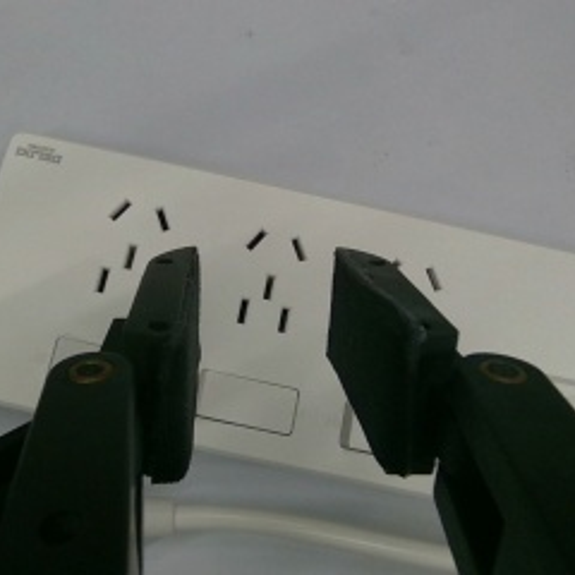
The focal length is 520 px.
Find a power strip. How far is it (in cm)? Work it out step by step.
Position in the image: (94, 209)
Opposite edges: (273, 461), (329, 201)
Apparent span = sqrt((329 - 273)^2 + (461 - 201)^2) = 266 px
Real span: about 8.3 cm
Depth = focal length * real span / apparent span = 520 * 8.3 / 266 = 16.2 cm
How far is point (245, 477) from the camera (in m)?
0.172
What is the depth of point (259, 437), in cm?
15.2
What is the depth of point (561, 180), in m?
0.203
